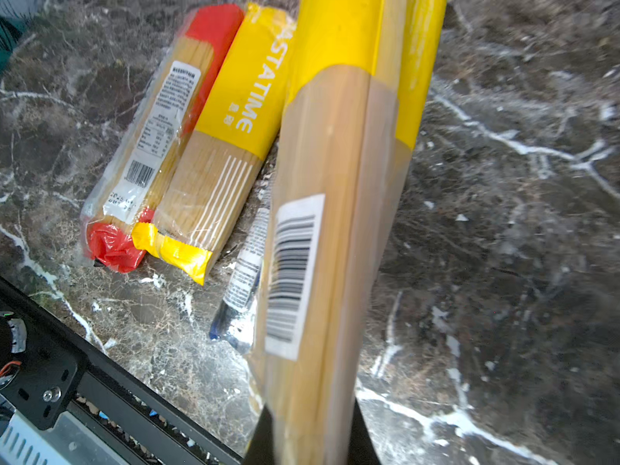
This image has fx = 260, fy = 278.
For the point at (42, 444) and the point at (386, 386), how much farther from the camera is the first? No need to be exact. About 4 cm.
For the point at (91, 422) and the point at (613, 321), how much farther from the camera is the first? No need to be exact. About 6 cm.
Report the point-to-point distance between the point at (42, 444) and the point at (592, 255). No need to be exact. About 52 cm.
